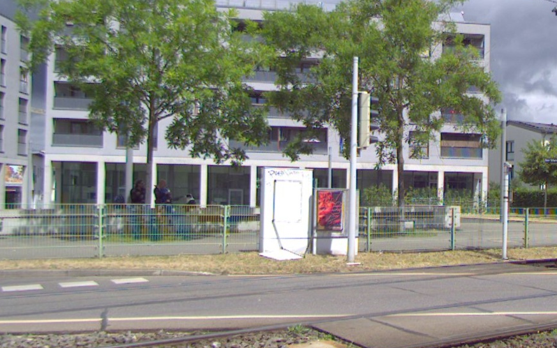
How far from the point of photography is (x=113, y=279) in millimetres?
9908

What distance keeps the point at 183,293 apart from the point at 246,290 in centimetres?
84

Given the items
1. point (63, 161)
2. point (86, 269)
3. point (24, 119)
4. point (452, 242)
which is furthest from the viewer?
point (24, 119)

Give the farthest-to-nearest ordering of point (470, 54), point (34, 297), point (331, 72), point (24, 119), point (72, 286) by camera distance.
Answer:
point (24, 119) → point (470, 54) → point (331, 72) → point (72, 286) → point (34, 297)

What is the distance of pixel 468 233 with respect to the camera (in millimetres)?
19028

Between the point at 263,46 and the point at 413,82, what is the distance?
4364 millimetres

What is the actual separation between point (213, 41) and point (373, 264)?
8290mm

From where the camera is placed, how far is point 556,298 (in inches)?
301

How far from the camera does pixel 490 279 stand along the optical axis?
920 cm

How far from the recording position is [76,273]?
419 inches

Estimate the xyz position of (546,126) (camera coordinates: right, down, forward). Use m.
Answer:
(28.90, -5.05, 64.49)

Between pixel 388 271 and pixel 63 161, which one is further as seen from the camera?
pixel 63 161

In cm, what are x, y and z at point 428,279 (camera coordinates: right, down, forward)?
(229, 156, 937)

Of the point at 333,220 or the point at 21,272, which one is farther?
the point at 333,220

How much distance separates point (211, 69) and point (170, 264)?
717 centimetres

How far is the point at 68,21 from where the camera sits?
18392 millimetres

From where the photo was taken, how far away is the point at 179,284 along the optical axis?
30.1ft

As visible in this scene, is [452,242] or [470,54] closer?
[452,242]

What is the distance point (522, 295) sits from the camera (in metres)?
7.84

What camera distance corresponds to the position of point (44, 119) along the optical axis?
173ft

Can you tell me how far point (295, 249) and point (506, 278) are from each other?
17.1 ft

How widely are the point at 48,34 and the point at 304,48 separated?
7.31 meters

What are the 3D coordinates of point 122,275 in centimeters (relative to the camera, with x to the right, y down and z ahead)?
(-230, 149, 1004)
